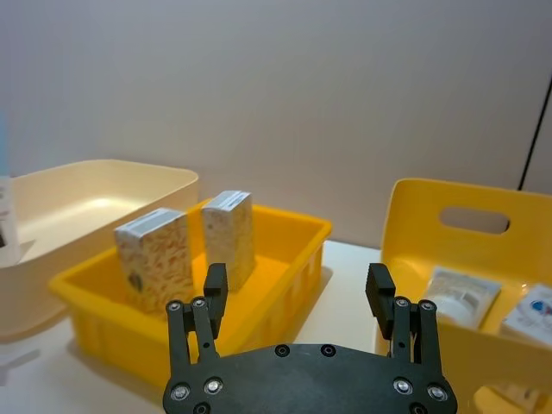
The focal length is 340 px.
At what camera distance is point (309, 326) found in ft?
1.13

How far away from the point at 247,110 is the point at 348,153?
16.1 cm

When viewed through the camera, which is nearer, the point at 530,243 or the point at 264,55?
the point at 530,243

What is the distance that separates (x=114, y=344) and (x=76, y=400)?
0.05 m

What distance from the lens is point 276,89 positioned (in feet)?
1.56

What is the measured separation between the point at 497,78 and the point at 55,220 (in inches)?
25.89

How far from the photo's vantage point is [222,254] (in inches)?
14.41

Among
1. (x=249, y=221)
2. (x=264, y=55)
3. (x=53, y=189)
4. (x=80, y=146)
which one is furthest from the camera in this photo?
(x=80, y=146)

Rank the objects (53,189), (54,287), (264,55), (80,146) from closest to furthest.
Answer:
(54,287) < (264,55) < (53,189) < (80,146)

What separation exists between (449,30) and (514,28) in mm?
63

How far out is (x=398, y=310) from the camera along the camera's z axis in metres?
0.15

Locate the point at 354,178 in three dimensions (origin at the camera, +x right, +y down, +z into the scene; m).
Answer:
(0.108, -0.040, 0.480)

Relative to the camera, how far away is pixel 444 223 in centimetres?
45.1

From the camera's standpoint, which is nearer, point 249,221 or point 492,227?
point 249,221

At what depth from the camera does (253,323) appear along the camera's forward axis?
0.24 m

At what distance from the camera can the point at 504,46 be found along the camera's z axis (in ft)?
1.22

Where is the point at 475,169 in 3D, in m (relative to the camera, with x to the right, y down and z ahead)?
(0.249, -0.047, 0.422)

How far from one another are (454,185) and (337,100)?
18.4 centimetres

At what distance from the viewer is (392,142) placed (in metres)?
0.45

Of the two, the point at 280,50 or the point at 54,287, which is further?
the point at 280,50

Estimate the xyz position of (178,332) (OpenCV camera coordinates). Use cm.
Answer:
(-4.0, 5.1, 13.8)

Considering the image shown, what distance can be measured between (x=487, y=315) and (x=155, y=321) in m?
0.35

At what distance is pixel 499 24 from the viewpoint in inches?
14.39
